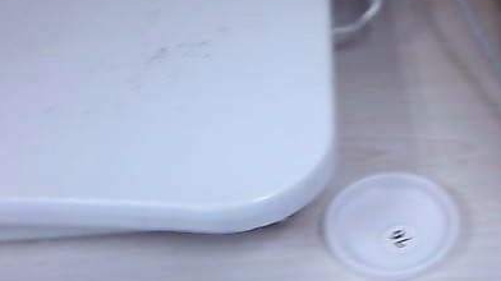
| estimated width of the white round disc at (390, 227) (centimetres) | 7 |
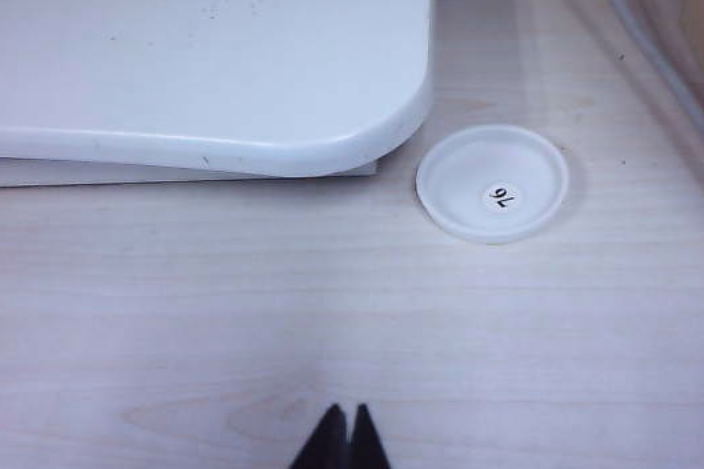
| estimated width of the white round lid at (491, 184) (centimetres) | 7 |
